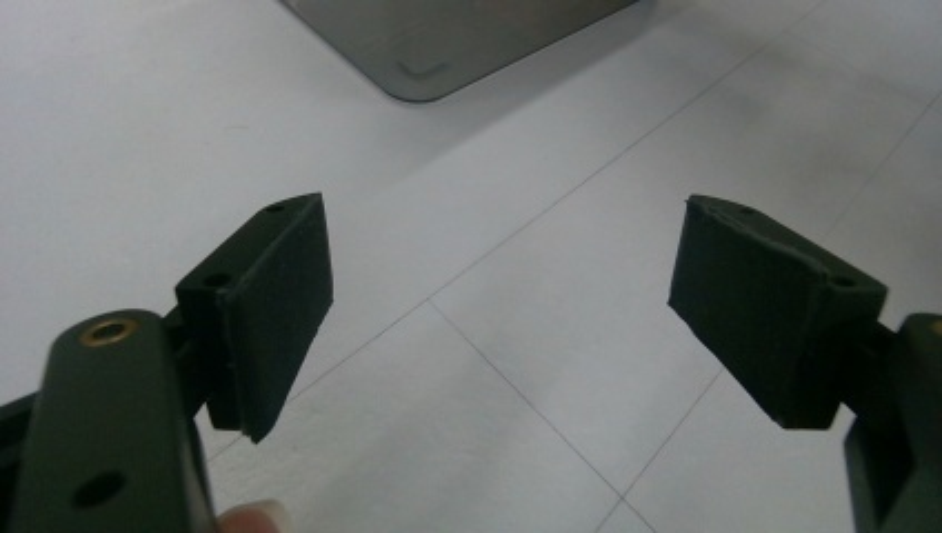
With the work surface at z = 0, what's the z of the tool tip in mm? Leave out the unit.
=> 72
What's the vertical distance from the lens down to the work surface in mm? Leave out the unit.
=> 160
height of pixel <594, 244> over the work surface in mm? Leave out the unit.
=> 0
